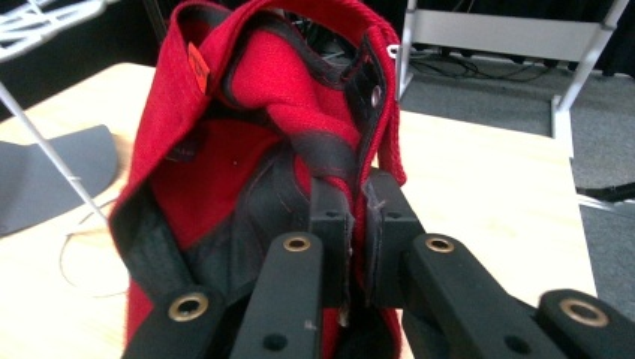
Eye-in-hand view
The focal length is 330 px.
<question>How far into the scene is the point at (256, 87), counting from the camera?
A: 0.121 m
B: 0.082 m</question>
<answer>A</answer>
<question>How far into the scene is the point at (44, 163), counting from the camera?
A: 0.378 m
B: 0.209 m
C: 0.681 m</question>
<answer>A</answer>
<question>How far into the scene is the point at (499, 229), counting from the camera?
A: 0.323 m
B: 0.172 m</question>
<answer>A</answer>
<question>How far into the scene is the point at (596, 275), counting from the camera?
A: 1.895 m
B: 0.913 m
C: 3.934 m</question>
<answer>B</answer>
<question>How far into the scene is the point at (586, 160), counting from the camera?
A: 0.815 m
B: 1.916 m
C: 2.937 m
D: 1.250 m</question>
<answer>D</answer>
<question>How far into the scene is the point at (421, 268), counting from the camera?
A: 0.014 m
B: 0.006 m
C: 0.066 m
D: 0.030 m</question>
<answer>C</answer>
